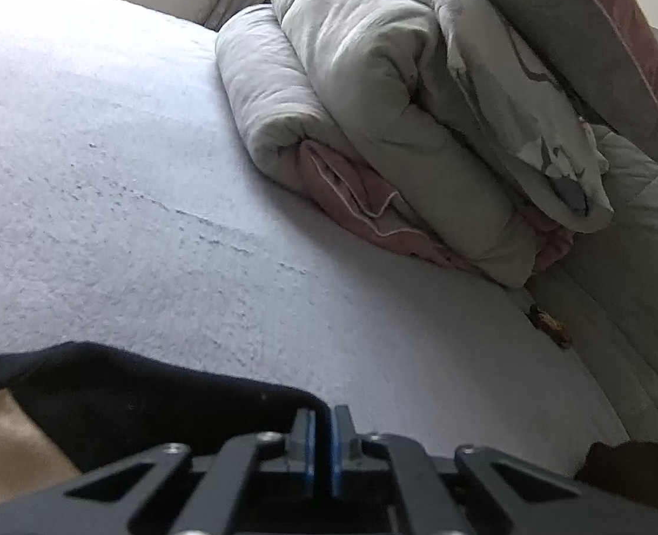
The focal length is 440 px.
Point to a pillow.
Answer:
[559, 14]

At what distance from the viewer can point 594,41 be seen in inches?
13.02

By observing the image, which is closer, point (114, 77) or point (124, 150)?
point (124, 150)

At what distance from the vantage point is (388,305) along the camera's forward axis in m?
0.37

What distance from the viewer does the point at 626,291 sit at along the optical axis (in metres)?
0.56

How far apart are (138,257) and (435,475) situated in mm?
215

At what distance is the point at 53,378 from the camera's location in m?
0.13

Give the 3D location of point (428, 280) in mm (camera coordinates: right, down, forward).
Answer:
(107, 13, 467)

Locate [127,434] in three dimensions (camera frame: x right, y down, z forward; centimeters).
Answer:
(-6.9, 5.6, 13.2)

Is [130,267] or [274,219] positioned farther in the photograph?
[274,219]

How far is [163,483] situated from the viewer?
71 mm

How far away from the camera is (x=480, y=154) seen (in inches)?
18.31

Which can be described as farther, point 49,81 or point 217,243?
point 49,81

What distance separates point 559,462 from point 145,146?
17.99 inches

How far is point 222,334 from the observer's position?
23.3 cm

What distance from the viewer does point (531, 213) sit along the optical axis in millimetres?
569

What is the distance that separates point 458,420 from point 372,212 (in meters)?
0.25

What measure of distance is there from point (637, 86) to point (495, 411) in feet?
1.20
